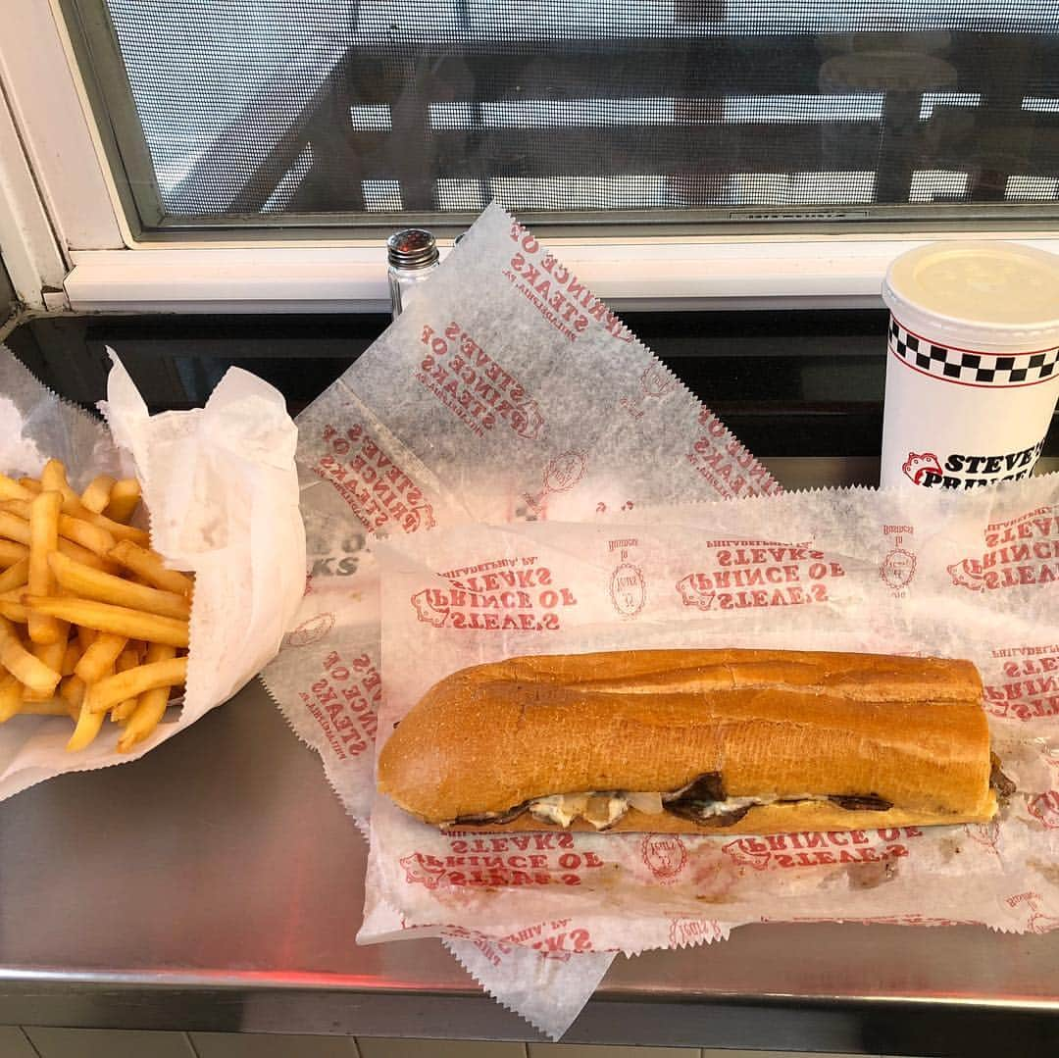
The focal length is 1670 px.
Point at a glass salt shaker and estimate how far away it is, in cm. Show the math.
Position in the image: (409, 264)
Edges: (394, 318), (420, 227)
Size in pixels = sqrt((420 - 394)**2 + (318 - 227)**2) = 95 px
Physical size ~ 4.9 cm
Distance = focal length * physical size / size in pixels = 1670 * 4.9 / 95 = 86.1 cm
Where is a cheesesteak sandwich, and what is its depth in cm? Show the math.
Position in the image: (696, 745)
Edges: (383, 745), (987, 740)
Size in pixels = sqrt((987 - 383)**2 + (745 - 740)**2) = 604 px
Physical size ~ 26.2 cm
Distance = focal length * physical size / size in pixels = 1670 * 26.2 / 604 = 72.4 cm
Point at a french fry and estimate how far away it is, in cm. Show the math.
Position in the image: (111, 619)
Edges: (23, 599), (185, 635)
Size in pixels = sqrt((185 - 23)**2 + (635 - 599)**2) = 166 px
Physical size ~ 7.4 cm
Distance = focal length * physical size / size in pixels = 1670 * 7.4 / 166 = 74.4 cm
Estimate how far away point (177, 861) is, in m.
0.725
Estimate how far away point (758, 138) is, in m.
0.944
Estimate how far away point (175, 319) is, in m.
1.031
